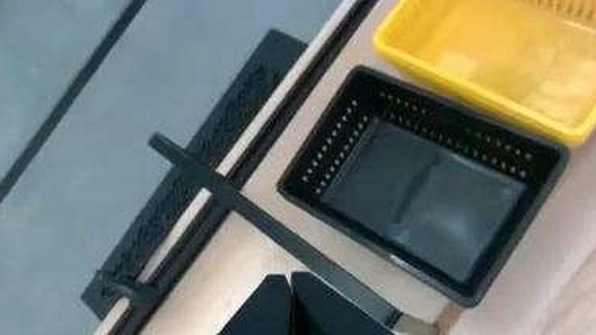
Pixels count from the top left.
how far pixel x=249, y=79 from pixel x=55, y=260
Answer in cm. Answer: 121 centimeters
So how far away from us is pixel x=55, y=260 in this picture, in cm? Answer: 170 centimeters
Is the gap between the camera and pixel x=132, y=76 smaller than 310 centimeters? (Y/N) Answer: Y
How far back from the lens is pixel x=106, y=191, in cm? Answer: 172 centimeters
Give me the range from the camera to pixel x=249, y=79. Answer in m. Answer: 0.90 meters
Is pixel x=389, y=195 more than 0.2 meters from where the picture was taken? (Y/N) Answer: Y
